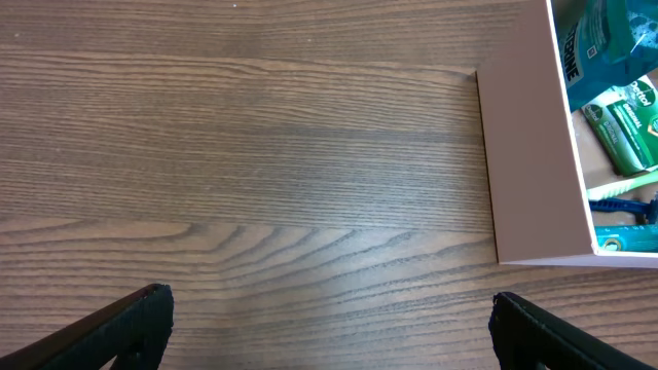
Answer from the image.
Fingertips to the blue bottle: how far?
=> 22.4cm
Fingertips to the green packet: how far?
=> 32.9cm
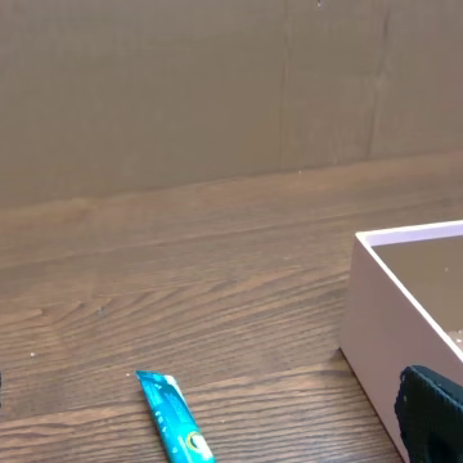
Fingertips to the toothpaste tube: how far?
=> 17.1cm
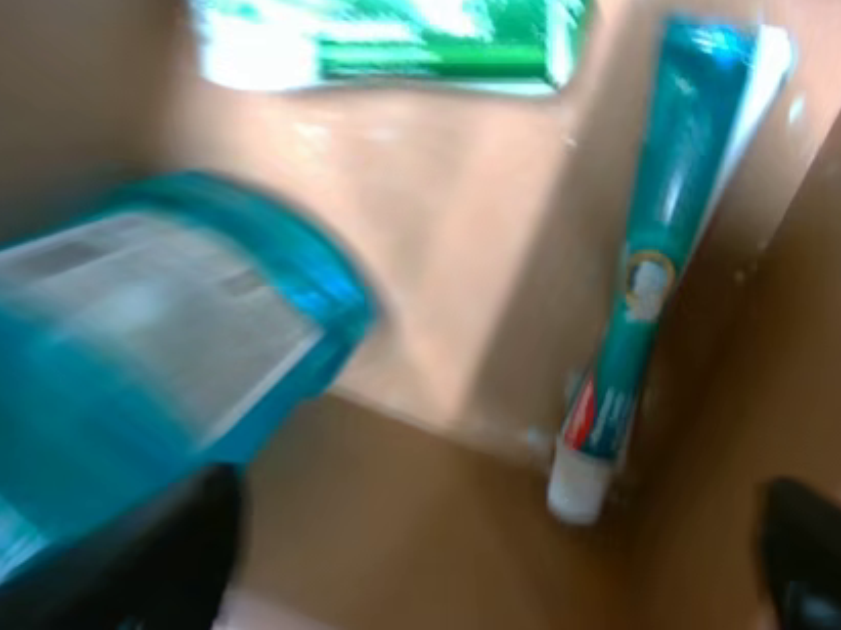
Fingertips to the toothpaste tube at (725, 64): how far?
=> 12.6cm
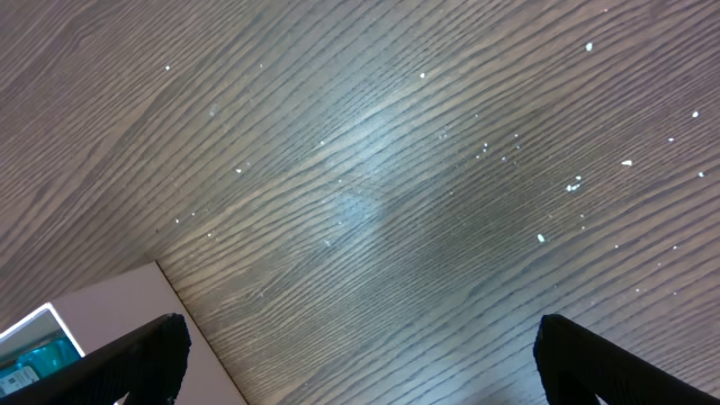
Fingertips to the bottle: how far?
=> 38.4cm
